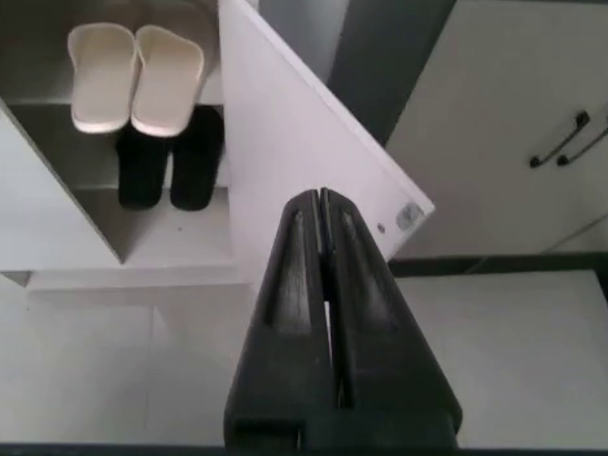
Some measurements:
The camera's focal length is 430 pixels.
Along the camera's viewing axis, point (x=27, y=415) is 94.2 centimetres out.
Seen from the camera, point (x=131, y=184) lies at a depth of 77.7 centimetres.
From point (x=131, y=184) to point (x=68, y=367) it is 52.1 centimetres.
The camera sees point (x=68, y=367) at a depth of 98.2 centimetres.
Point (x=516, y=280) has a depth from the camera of 122.2 centimetres.
